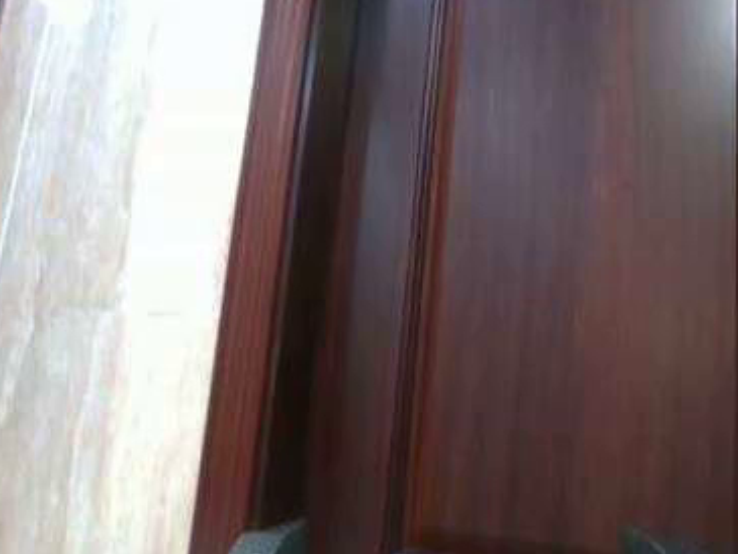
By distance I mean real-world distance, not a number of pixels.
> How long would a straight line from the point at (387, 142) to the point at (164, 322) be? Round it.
Around 35 cm, point to point.
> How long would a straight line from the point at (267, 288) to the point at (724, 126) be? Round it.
Around 58 cm, point to point.
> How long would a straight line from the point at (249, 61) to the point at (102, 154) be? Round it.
Around 24 cm, point to point.
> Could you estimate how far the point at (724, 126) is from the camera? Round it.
78 cm.
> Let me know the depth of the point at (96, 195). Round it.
Its depth is about 97 cm.
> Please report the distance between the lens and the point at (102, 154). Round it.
Maybe 99 cm.
